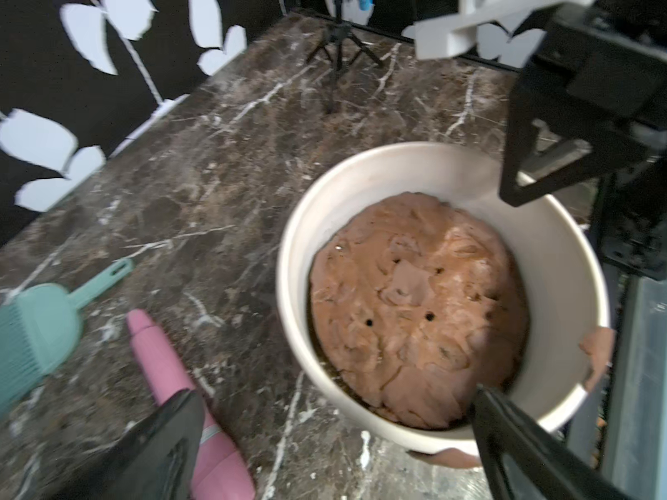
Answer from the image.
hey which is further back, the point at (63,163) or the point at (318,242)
The point at (63,163) is the farther one.

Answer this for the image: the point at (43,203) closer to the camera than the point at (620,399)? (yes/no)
no

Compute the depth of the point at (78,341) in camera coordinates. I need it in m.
0.352 m.

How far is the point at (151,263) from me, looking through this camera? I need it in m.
Around 0.393 m.

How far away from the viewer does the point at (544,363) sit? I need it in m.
0.191 m or so.

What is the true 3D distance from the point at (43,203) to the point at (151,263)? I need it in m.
I get 0.258 m.

